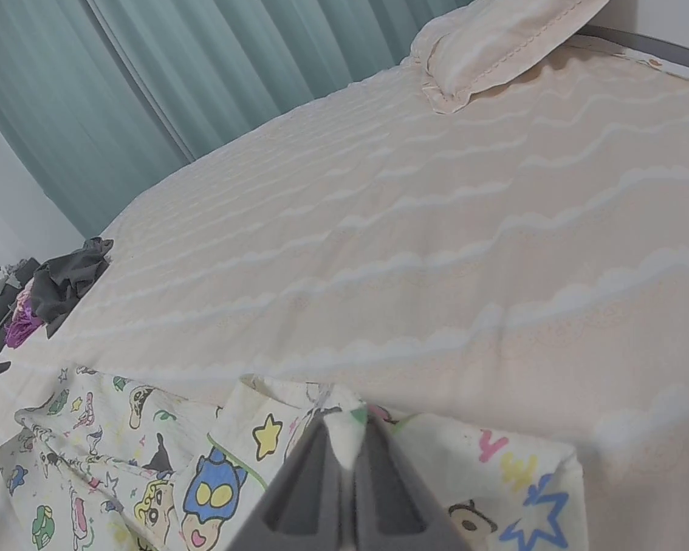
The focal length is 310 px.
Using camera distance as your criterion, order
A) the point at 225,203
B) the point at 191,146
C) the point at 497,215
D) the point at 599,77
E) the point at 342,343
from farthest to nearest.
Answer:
1. the point at 191,146
2. the point at 225,203
3. the point at 599,77
4. the point at 497,215
5. the point at 342,343

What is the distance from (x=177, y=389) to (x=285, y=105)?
146.3 centimetres

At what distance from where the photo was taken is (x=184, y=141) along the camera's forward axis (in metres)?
1.541

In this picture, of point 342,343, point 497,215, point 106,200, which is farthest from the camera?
point 106,200

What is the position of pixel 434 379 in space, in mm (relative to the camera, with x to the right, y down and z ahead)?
(50, 58, 168)

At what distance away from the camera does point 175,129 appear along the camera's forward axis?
1.489m

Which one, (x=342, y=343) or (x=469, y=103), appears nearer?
(x=342, y=343)

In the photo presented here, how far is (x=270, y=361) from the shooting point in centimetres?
23.0

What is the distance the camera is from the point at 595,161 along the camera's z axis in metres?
0.219

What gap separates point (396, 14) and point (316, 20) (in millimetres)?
349

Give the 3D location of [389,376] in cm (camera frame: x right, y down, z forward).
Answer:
(2.6, 6.0, 18.1)

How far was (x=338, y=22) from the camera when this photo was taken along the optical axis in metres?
1.096

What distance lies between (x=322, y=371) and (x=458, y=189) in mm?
207

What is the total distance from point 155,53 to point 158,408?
5.746 feet

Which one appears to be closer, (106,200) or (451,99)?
(451,99)

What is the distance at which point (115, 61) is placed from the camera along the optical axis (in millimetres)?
1211

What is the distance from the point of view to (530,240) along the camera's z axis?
201 mm

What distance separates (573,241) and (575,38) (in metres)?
0.637

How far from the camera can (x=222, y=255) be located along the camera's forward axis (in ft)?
1.365

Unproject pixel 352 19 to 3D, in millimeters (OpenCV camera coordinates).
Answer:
(41, -1086, 1085)

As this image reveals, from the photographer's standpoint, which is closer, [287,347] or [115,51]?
[287,347]

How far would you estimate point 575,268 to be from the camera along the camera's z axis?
0.555 feet

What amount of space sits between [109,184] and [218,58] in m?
1.226
